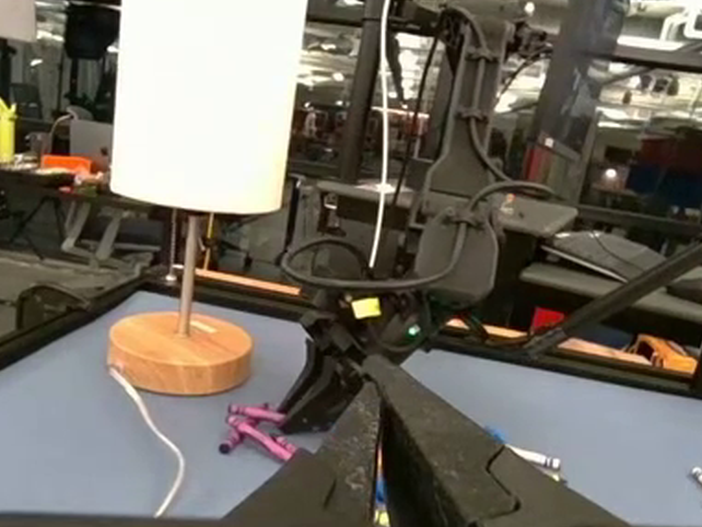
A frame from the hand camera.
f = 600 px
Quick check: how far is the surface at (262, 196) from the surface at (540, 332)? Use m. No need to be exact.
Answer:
Roughly 0.46 m.
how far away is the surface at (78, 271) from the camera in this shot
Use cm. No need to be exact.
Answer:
It's about 326 cm away.
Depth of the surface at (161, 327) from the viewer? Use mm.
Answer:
Approximately 586 mm.
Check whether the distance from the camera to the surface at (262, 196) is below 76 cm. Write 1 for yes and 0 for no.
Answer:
1
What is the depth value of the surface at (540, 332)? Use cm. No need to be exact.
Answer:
Maybe 80 cm.
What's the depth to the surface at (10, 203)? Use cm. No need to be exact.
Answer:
Around 346 cm.
